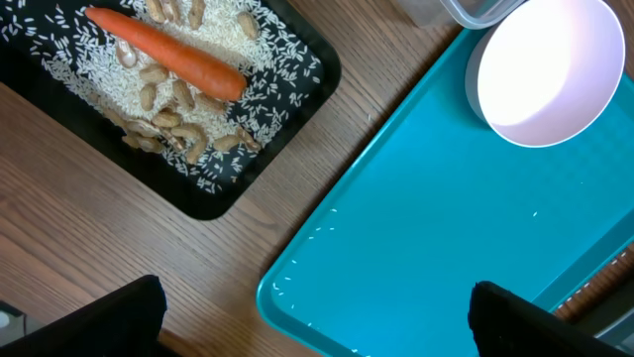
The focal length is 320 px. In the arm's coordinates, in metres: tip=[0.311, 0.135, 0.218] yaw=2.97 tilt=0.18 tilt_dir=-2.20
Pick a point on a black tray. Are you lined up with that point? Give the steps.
Black tray: pixel (25, 77)
Spot straight below the gripper: (298, 146)
Offset right in the picture: about -0.223 m
Offset up in the picture: about 0.062 m
Picture right, in the arm's axes = (cos(yaw), sin(yaw)) = (cos(2.97), sin(2.97)) = (-0.985, 0.171)
Picture up, in the arm's axes = (-sin(yaw), cos(yaw)) = (-0.171, -0.985)
Move = offset right * picture right + offset up * picture up = -0.223 * (-0.985, 0.171) + 0.062 * (-0.171, -0.985) = (0.209, -0.099) m
Goal = tip + move = (0.311, 0.135) + (0.209, -0.099) = (0.520, 0.036) m
Length of the move = sqrt(0.209^2 + (-0.099)^2) = 0.231 m
Lined up (within 0.02 m)? 0.231 >= 0.02, so no
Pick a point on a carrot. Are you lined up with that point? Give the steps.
Carrot: pixel (212, 75)
Spot straight below the gripper: (298, 146)
Offset right in the picture: about -0.069 m
Offset up in the picture: about 0.064 m
Picture right, in the arm's axes = (cos(yaw), sin(yaw)) = (cos(2.97), sin(2.97)) = (-0.985, 0.171)
Picture up, in the arm's axes = (-sin(yaw), cos(yaw)) = (-0.171, -0.985)
Move = offset right * picture right + offset up * picture up = -0.069 * (-0.985, 0.171) + 0.064 * (-0.171, -0.985) = (0.057, -0.075) m
Goal = tip + move = (0.311, 0.135) + (0.057, -0.075) = (0.368, 0.060) m
Length of the move = sqrt(0.057^2 + (-0.075)^2) = 0.094 m
Lined up (within 0.02 m)? 0.094 >= 0.02, so no
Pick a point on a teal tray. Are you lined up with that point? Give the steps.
Teal tray: pixel (457, 208)
Spot straight below the gripper: (298, 146)
Offset right in the picture: about 0.167 m
Offset up in the picture: about -0.066 m
Picture right, in the arm's axes = (cos(yaw), sin(yaw)) = (cos(2.97), sin(2.97)) = (-0.985, 0.171)
Picture up, in the arm's axes = (-sin(yaw), cos(yaw)) = (-0.171, -0.985)
Move = offset right * picture right + offset up * picture up = 0.167 * (-0.985, 0.171) + (-0.066) * (-0.171, -0.985) = (-0.153, 0.094) m
Goal = tip + move = (0.311, 0.135) + (-0.153, 0.094) = (0.158, 0.229) m
Length of the move = sqrt((-0.153)^2 + 0.094^2) = 0.180 m
Lined up (within 0.02 m)? 0.180 >= 0.02, so no
